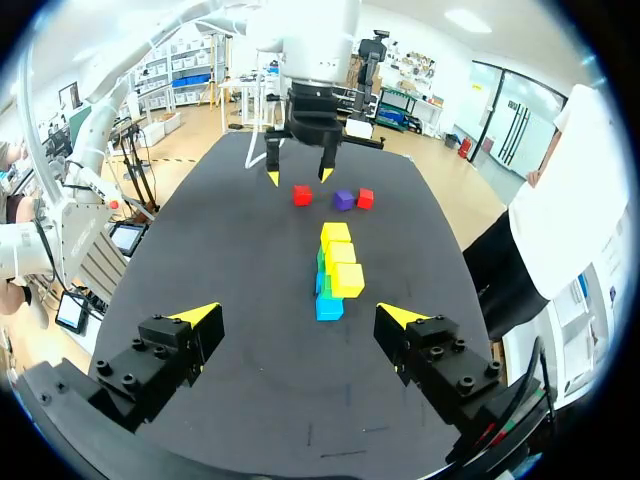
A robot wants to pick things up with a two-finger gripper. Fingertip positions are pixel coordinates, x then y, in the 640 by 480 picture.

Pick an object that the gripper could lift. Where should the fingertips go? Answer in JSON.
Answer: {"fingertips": [[304, 258], [364, 265]]}

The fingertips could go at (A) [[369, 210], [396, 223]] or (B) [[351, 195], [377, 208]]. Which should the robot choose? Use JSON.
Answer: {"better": "B", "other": "misses"}

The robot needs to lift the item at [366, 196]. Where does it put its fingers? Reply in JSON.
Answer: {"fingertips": [[352, 198], [374, 204]]}

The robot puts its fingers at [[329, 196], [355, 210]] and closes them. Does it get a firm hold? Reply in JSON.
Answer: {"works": true}

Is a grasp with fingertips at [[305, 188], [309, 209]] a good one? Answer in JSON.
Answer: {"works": true}

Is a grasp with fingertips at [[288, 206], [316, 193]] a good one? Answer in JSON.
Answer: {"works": false, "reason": "blocked"}

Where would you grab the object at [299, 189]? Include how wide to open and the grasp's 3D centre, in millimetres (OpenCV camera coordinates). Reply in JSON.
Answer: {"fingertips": [[292, 187], [315, 209]], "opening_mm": 81, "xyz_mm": [-7, -73, 434]}

